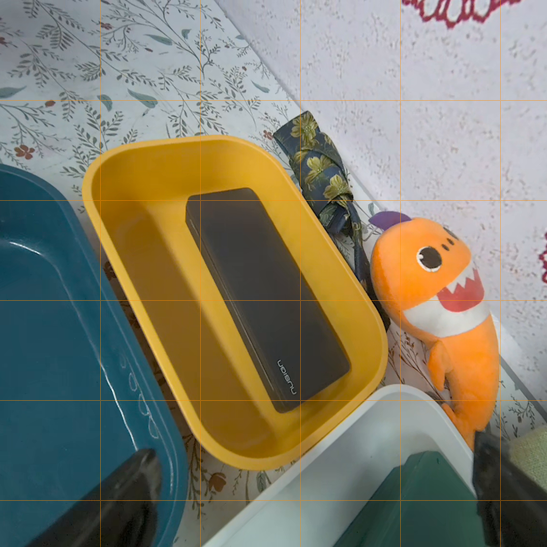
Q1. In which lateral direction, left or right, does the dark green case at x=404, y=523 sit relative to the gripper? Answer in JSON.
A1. {"answer": "right"}

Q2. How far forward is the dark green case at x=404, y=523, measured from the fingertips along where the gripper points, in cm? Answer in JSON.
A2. {"answer_cm": 6.8}

